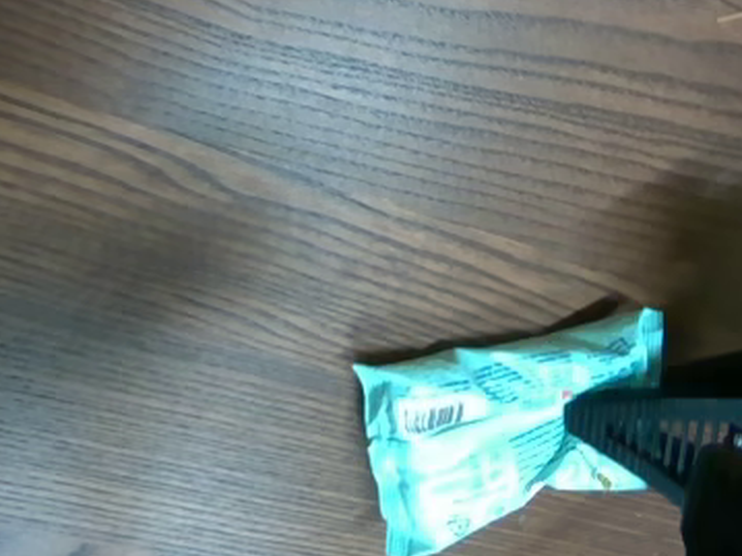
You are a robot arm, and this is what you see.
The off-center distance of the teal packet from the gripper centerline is 2.4 inches to the right.
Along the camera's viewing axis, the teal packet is 10.9 inches out.
